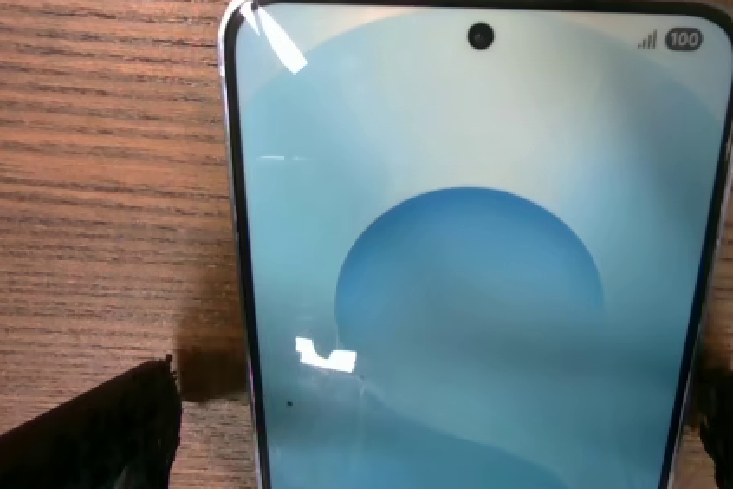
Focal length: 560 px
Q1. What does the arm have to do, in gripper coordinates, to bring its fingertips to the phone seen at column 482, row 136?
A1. Right: 5 millimeters, up: 45 millimeters and forward: 5 millimeters.

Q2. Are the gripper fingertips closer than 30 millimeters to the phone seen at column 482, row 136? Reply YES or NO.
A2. NO.

